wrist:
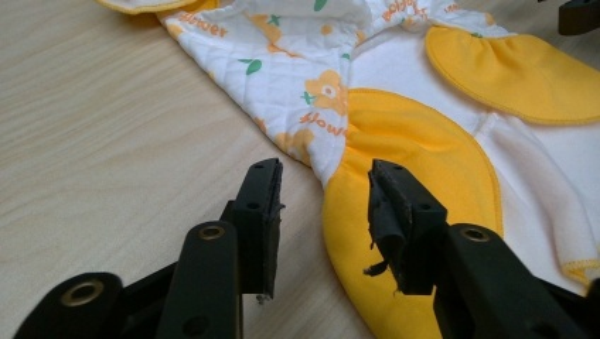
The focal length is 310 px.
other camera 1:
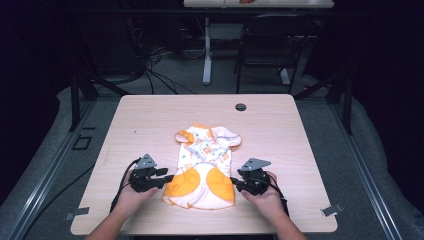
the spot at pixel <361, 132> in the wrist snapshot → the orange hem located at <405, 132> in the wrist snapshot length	22mm
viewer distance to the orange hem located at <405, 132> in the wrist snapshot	156mm
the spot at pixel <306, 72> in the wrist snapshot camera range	171mm
